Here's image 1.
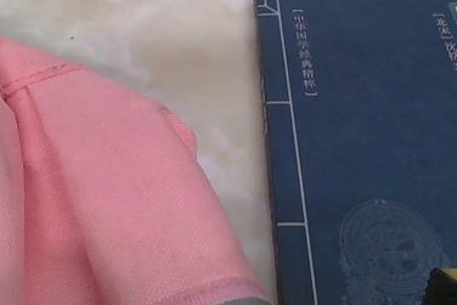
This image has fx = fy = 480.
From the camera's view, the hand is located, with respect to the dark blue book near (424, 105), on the left.
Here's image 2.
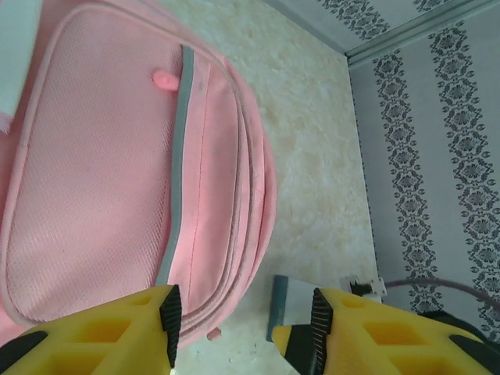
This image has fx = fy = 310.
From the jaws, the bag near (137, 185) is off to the left as seen in the photo.
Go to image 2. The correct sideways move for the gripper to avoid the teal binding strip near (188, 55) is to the right.
